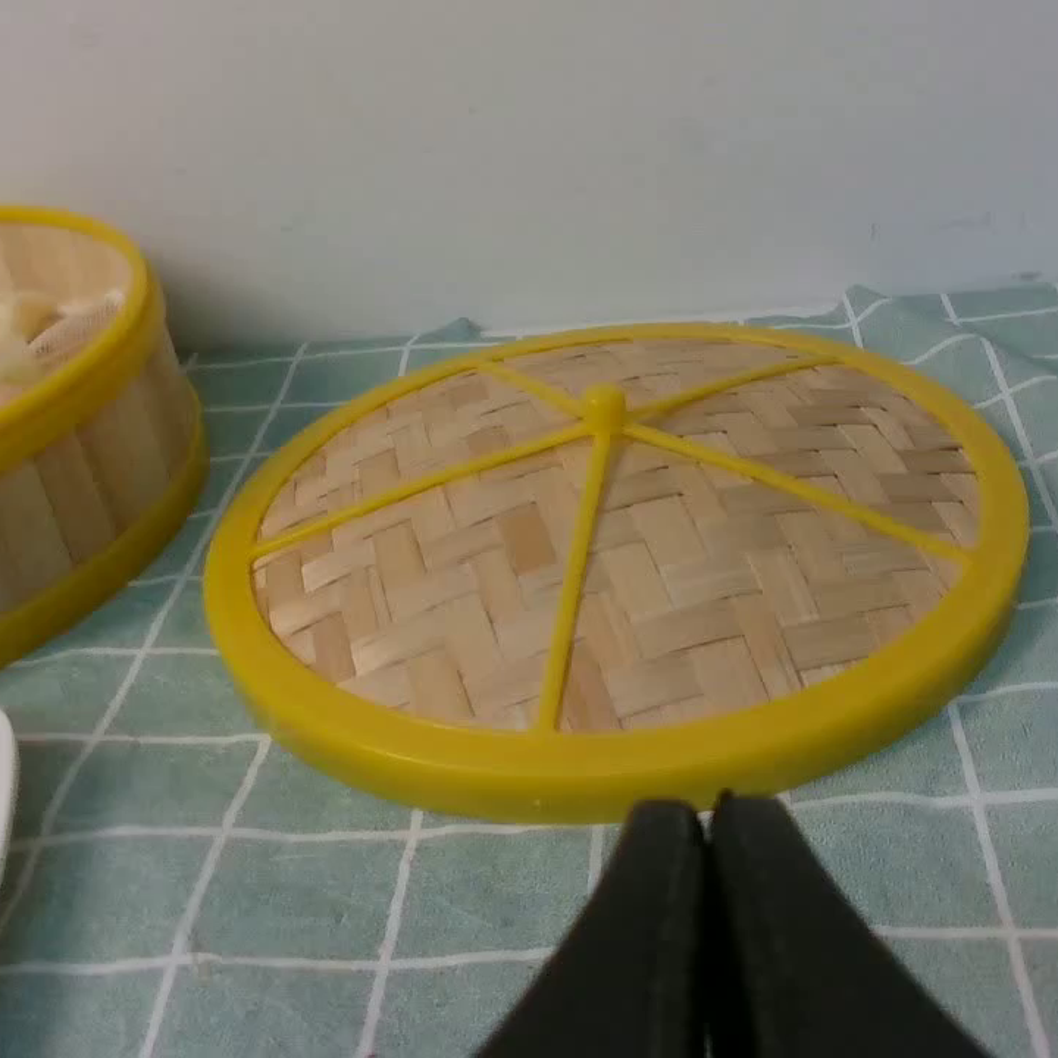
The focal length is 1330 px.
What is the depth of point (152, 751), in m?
0.370
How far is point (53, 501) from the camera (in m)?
0.410
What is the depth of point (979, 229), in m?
0.555
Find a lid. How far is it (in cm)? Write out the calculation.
Location: (610, 578)
Edge pixels: (211, 634), (1025, 509)
Apparent span = √((1025 - 211)² + (634 - 509)²) = 824 px
Physical span ≈ 24.3 cm
Distance = focal length · physical span / apparent span = 1330 · 24.3 / 824 = 39.2 cm
